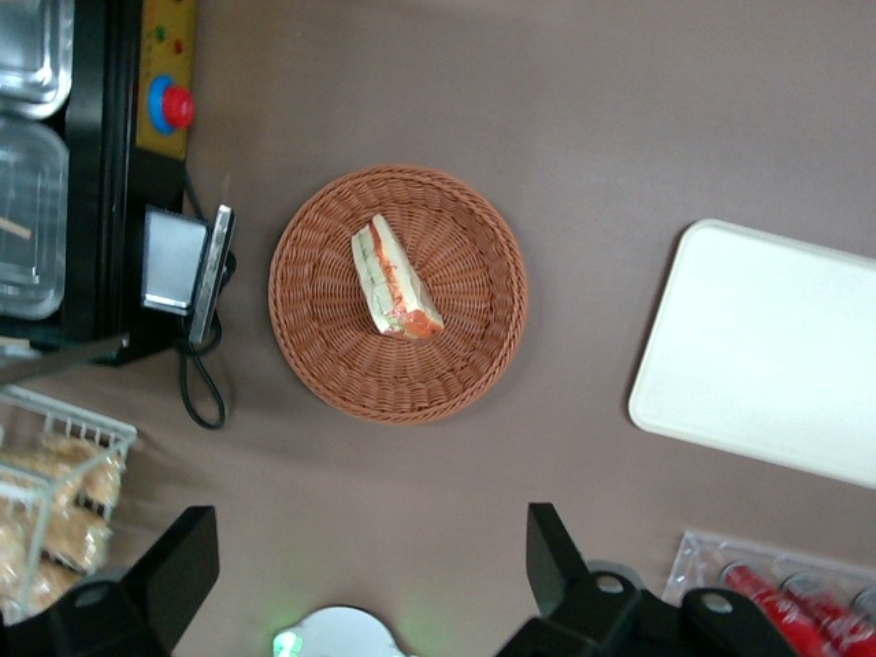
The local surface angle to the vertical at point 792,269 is 89°.
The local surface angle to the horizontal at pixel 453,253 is 2°.
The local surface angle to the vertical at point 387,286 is 42°.
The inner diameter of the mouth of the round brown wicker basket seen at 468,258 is 27 centimetres.
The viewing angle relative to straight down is 9°.
